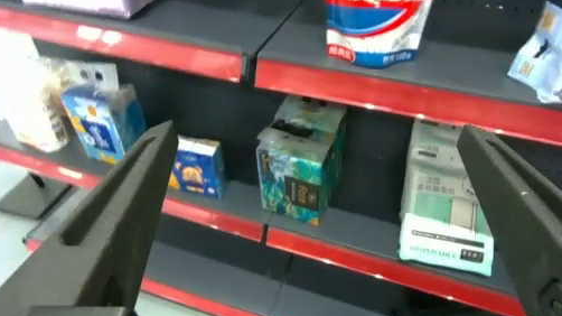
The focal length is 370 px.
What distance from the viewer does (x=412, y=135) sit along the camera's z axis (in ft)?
2.54

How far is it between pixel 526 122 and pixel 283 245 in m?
0.49

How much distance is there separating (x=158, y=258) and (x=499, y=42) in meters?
0.97

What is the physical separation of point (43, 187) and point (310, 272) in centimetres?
97.6

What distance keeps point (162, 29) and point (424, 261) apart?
611 millimetres

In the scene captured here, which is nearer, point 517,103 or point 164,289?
point 517,103

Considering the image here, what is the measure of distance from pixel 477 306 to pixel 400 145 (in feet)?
1.23

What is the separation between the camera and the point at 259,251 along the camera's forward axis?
1082 mm

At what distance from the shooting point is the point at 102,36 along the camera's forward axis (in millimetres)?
576

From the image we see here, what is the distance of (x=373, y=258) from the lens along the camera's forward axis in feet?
2.33

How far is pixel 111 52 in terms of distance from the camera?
0.58 metres

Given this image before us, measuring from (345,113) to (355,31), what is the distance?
27.6cm

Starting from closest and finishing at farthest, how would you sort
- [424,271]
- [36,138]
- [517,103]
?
1. [517,103]
2. [424,271]
3. [36,138]

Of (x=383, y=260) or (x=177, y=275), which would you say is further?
(x=177, y=275)

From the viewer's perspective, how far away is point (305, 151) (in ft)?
2.17

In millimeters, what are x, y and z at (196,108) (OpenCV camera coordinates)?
(-221, -130, 958)

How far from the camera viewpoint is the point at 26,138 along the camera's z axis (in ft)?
2.92

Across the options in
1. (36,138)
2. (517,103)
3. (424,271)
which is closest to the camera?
(517,103)

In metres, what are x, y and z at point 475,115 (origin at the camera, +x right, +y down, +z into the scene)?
(0.245, -0.053, 0.451)

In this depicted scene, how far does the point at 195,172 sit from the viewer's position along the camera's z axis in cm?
76.2

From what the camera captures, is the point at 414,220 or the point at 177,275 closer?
the point at 414,220

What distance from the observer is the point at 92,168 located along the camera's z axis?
0.86 m

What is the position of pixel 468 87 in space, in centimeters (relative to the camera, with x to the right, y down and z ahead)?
(23.7, -8.9, 45.3)
